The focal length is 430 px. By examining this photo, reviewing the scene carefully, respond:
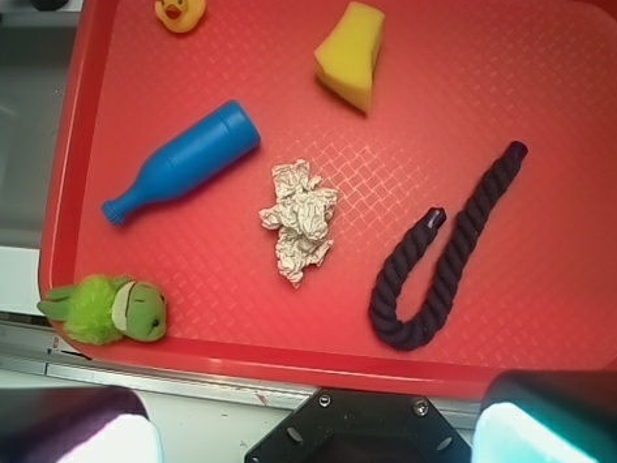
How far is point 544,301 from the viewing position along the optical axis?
0.285 m

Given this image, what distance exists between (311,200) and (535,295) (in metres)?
0.165

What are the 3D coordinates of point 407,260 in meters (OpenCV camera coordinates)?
(0.066, 0.019, 0.288)

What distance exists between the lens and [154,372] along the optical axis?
0.288 metres

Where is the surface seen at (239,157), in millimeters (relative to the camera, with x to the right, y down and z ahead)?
(-47, -51, 296)

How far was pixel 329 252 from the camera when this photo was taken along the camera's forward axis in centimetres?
29.3

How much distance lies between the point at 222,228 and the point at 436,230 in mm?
146

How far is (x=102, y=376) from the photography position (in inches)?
11.31

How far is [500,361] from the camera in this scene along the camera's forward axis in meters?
0.280

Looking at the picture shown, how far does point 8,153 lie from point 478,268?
0.356 meters

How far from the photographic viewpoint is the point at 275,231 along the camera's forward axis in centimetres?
29.6

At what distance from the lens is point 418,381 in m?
0.269

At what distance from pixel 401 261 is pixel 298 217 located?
0.076m

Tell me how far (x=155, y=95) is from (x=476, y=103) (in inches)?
9.03

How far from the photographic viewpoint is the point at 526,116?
30.4cm

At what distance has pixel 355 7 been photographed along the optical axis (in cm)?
28.7

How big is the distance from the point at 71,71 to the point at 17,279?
15.6 cm

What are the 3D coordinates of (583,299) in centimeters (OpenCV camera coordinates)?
(18.8, 4.5, 28.5)
